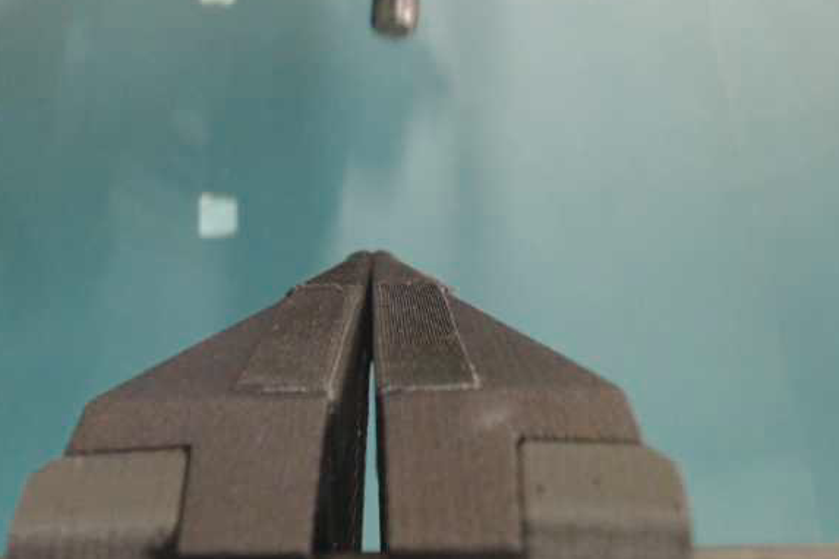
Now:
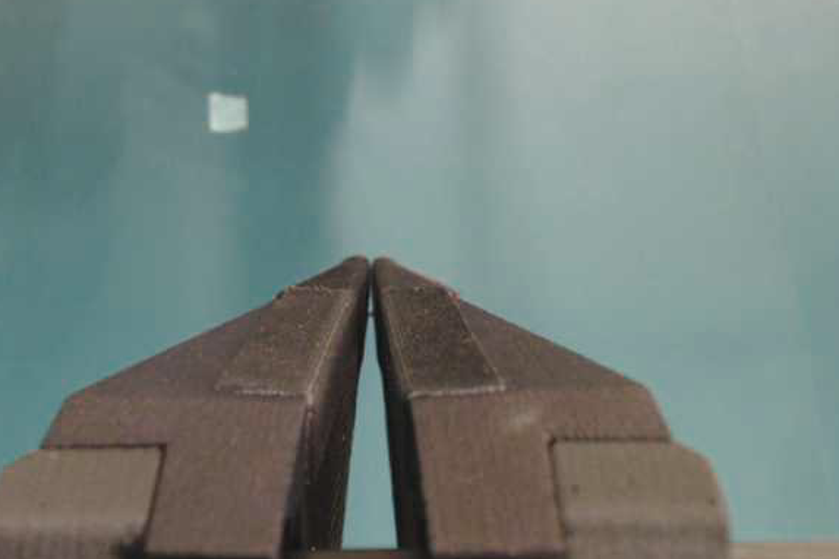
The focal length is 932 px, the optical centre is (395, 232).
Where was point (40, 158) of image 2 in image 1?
[28, 265]
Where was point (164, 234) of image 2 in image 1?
[153, 342]
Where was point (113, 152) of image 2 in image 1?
[102, 258]
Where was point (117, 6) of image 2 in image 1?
[107, 109]
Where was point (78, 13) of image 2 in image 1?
[68, 117]
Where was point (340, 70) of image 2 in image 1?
[331, 170]
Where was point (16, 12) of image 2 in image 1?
[6, 116]
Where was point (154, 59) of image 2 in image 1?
[144, 162]
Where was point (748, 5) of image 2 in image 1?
[740, 95]
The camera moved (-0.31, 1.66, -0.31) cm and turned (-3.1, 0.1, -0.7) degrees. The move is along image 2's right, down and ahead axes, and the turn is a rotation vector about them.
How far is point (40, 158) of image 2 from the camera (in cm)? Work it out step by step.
Match in image 1: (28, 265)
Lens distortion: small
Without the rotation = (28, 265) rotated by (3.1, -0.1, 0.7) degrees = (26, 210)
Parallax in y = 210 - 158 = 52 px
Pixels from centre = 210 - 232 = -22 px
Depth = (focal length * move down - pixels from centre * move ahead) / parallax = (932 * 1.66 - (-22) * (-0.31)) / 52 = (1547.12 - 6.82) / 52 = 1540.3 / 52 = 29.6 cm
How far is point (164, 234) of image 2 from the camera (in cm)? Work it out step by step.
Match in image 1: (153, 342)
Lens distortion: small
Without the rotation = (153, 342) rotated by (3.1, -0.1, 0.7) degrees = (151, 288)
Parallax in y = 288 - 234 = 54 px
Pixels from centre = 288 - 232 = 56 px
Depth = (focal length * move down - pixels from centre * move ahead) / parallax = (932 * 1.66 - 56 * (-0.31)) / 54 = (1547.12 - (-17.36)) / 54 = 1564.48 / 54 = 29.0 cm
